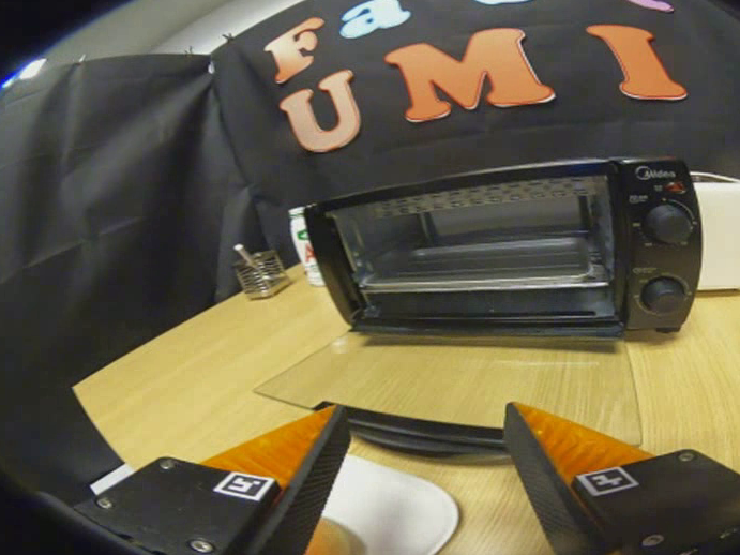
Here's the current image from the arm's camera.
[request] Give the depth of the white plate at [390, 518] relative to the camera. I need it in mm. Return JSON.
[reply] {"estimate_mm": 152}
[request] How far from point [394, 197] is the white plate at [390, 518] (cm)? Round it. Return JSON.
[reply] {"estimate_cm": 27}
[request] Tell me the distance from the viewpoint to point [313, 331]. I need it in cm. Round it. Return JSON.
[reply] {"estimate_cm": 47}
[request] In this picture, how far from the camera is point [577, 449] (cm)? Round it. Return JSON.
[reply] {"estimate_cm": 9}
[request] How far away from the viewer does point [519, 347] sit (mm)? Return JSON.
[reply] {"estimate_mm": 291}
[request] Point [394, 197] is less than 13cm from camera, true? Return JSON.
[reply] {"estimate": false}
